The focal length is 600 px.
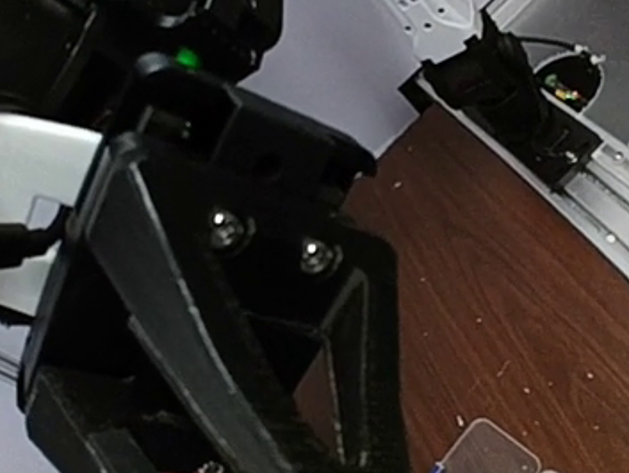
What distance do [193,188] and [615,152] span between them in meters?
0.504

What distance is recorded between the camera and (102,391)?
0.124 metres

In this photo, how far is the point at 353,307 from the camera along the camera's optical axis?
0.118 meters

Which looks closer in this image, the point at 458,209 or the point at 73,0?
the point at 73,0

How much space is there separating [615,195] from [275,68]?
1.416ft

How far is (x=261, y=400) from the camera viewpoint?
0.084 metres

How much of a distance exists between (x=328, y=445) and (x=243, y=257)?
0.038 meters

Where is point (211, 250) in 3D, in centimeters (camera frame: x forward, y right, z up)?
(10.6, -1.8, -0.3)

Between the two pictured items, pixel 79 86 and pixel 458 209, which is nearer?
pixel 79 86

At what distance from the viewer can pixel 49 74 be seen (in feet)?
0.548

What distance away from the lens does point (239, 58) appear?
217 millimetres

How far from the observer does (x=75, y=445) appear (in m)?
0.109

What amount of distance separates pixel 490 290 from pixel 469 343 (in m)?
0.054

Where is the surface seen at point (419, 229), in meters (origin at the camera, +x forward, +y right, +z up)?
(0.641, 0.113, 0.007)

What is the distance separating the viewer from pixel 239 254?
0.360ft

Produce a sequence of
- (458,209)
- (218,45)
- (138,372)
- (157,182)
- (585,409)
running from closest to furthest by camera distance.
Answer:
(157,182), (138,372), (218,45), (585,409), (458,209)

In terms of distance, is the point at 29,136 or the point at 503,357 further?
the point at 503,357

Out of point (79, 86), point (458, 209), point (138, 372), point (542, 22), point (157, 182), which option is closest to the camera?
point (157, 182)

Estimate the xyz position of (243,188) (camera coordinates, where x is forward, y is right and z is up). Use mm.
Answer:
(115, -14, 9)

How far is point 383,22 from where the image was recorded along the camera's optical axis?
2.386 feet

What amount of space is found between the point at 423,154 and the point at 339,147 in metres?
0.578

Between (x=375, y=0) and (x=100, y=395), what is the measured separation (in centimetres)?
68.1

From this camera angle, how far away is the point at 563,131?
1.801 ft
